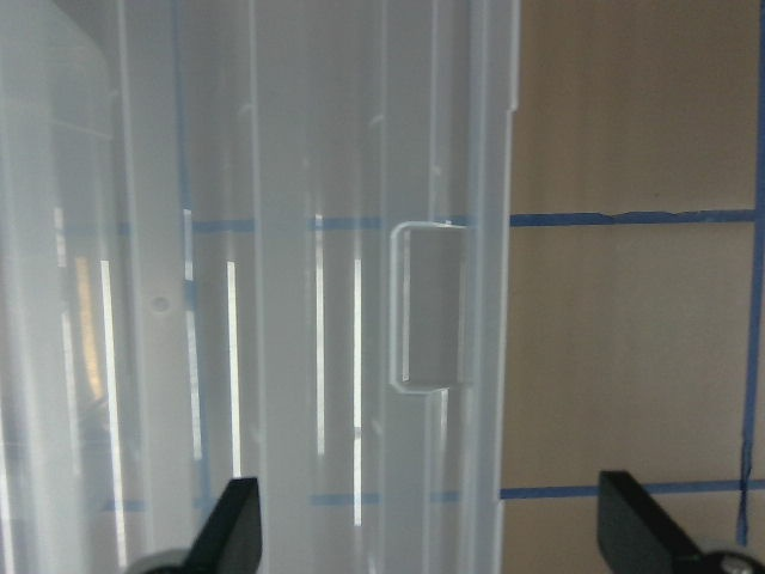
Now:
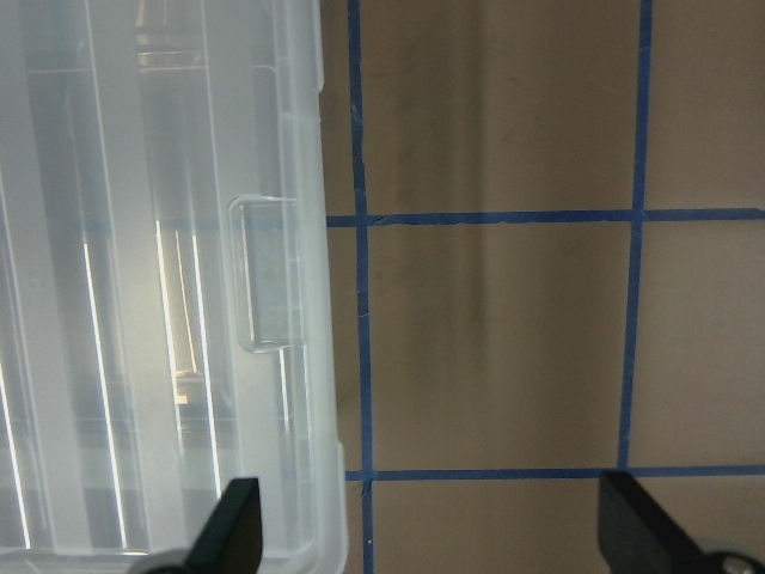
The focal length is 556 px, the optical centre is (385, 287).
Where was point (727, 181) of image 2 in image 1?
[567, 185]
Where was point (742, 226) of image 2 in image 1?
[586, 232]
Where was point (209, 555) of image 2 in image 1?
on the gripper
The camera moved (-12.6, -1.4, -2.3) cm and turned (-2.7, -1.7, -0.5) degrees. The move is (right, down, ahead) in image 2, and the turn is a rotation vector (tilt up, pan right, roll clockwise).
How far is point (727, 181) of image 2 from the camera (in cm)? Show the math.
Same point in image 1: (567, 185)
Lens distortion: small
With the camera's turn undone = (567, 185) rotated by (2.7, 1.7, 0.5) degrees = (588, 158)
Parallax in x = 588 - 727 = -139 px
Pixels from centre = 588 - 385 = 203 px
Depth = (focal length * move right - pixels from centre * move ahead) / parallax = (556 * (-12.6) - 203 * (-2.3)) / (-139) = (-7005.6 - (-466.9)) / (-139) = -6538.7 / (-139) = 47.0 cm
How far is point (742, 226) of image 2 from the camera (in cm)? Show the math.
Same point in image 1: (586, 232)
Lens distortion: small
With the camera's turn undone = (586, 232) rotated by (2.7, 1.7, 0.5) degrees = (607, 206)
Parallax in x = 607 - 742 = -135 px
Pixels from centre = 607 - 385 = 222 px
Depth = (focal length * move right - pixels from centre * move ahead) / parallax = (556 * (-12.6) - 222 * (-2.3)) / (-135) = (-7005.6 - (-510.6)) / (-135) = -6495 / (-135) = 48.1 cm
